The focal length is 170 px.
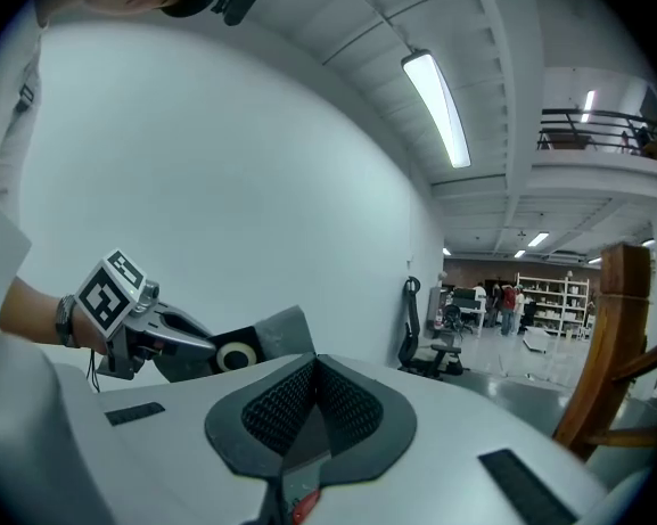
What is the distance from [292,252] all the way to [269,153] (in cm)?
43.5

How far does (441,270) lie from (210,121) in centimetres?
364.5

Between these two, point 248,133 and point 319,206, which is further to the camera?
point 319,206

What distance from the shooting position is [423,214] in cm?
200.1

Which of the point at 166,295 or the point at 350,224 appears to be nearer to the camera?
the point at 166,295

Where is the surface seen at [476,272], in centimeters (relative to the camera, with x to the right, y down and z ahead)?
(532.1, 32.7, 515.9)

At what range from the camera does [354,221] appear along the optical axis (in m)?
1.03

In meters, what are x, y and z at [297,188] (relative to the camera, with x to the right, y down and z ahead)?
(-0.136, -0.336, 0.736)

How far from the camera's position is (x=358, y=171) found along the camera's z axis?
1.04 metres

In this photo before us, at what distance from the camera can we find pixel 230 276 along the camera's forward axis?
55.4 cm

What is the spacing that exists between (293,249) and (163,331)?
60.4cm

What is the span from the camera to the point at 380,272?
50.16 inches

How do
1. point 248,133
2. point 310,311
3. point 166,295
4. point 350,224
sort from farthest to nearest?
point 350,224
point 310,311
point 248,133
point 166,295

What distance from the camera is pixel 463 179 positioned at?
2001 millimetres

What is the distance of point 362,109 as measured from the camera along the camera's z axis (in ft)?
3.56

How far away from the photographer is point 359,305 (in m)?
1.10

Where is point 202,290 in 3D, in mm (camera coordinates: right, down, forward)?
(-421, 93, 485)

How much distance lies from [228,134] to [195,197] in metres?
0.28

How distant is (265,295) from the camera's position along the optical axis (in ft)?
2.14

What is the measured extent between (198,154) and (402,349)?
1.94 m

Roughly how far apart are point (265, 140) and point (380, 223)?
0.94 meters

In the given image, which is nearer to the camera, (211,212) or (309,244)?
(211,212)

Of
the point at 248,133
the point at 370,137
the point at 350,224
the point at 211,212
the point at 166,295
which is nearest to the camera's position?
the point at 166,295
